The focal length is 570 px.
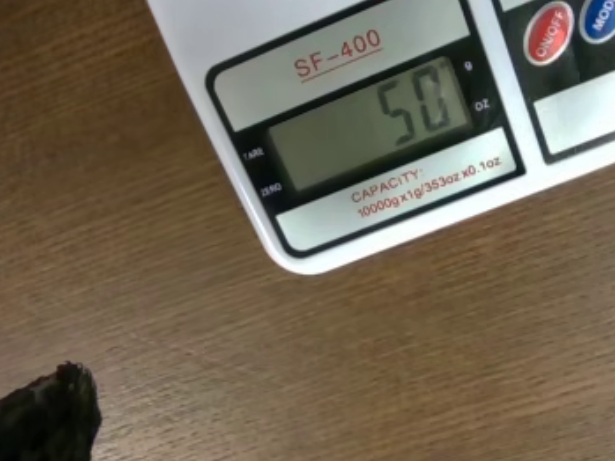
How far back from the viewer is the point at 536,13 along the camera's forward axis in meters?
0.133

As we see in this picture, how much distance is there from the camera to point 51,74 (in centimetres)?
17.8

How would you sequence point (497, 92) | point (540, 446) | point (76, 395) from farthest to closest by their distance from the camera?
point (540, 446) > point (497, 92) > point (76, 395)

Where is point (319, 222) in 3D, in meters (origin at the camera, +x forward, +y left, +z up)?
(0.158, -0.004, 0.002)

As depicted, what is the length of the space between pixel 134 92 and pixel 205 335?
0.255 feet

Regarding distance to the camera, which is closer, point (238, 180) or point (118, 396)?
point (238, 180)

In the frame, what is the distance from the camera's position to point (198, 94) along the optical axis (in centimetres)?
15.1

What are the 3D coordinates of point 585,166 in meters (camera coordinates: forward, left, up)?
(0.143, -0.074, 0.017)

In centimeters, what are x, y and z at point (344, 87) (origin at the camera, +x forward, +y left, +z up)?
(14.5, -1.0, 3.7)

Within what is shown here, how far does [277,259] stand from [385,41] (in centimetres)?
6.6

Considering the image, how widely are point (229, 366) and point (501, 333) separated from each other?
87 millimetres

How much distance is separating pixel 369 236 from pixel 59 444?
0.091 m

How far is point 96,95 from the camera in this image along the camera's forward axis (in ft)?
0.581

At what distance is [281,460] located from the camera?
0.194 meters

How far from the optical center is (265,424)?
0.192m

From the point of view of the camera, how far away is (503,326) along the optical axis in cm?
17.2

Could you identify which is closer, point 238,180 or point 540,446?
point 238,180

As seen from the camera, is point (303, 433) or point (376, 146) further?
point (303, 433)

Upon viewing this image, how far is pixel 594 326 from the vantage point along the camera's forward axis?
16.7cm

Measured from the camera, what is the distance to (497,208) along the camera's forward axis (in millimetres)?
164

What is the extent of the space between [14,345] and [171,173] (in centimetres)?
8.0

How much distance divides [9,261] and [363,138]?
12.2cm

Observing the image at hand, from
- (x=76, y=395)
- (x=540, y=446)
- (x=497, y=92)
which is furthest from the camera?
(x=540, y=446)
